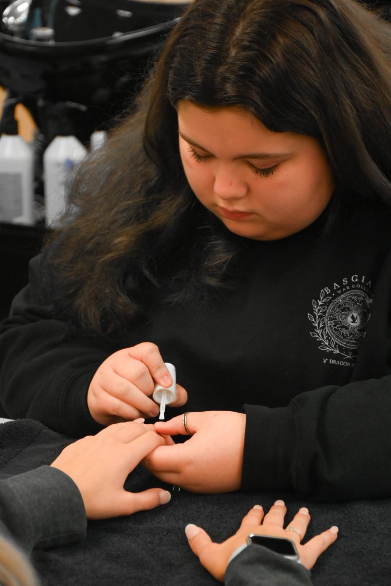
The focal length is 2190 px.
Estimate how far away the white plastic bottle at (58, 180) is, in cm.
286.8
